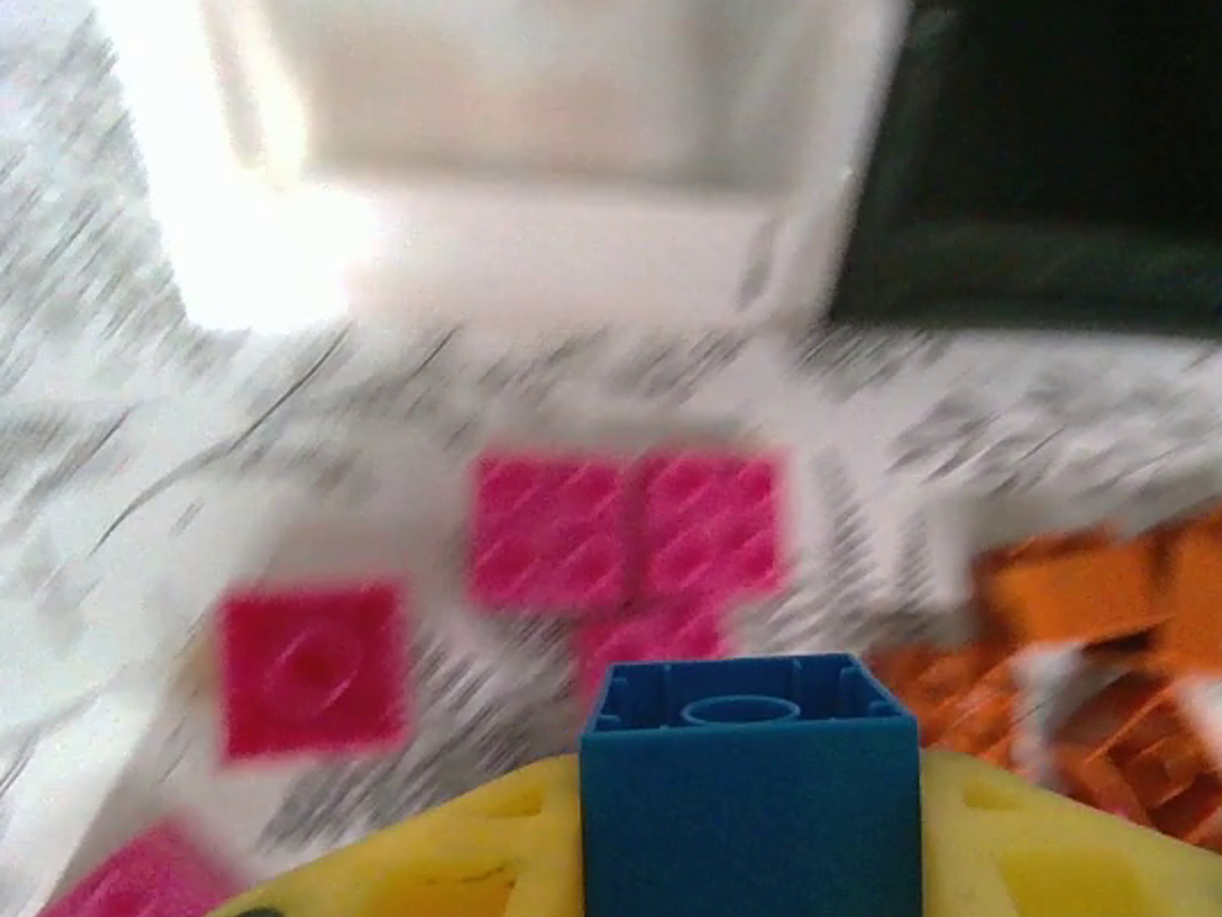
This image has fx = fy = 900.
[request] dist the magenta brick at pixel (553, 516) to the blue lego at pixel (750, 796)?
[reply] Looks like 11.1 cm.
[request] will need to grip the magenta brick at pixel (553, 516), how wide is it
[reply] Somewhere near 3.1 cm.
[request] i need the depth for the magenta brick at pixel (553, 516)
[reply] 17.9 cm from the camera.
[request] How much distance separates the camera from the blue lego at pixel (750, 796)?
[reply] Close to 7.7 cm.
